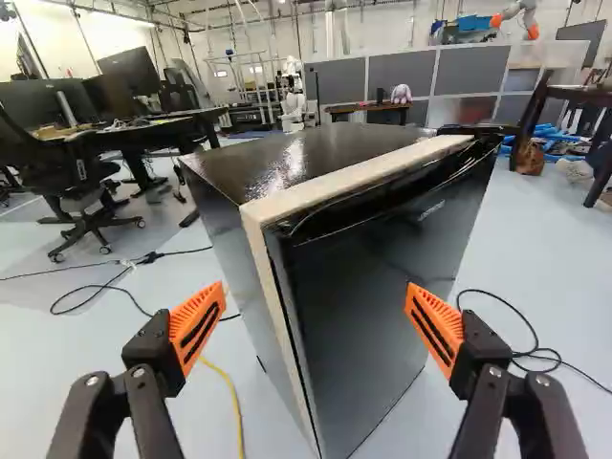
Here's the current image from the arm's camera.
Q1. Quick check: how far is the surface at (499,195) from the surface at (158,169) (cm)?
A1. Around 437.9 cm.

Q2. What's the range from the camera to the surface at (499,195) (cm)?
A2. Around 196.6 cm.

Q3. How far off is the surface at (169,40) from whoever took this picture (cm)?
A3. Around 541.2 cm.

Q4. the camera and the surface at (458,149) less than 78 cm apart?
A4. Yes.

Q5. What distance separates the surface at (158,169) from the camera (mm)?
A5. Around 3510 mm.

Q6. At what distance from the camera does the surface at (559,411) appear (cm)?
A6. Around 8.5 cm.

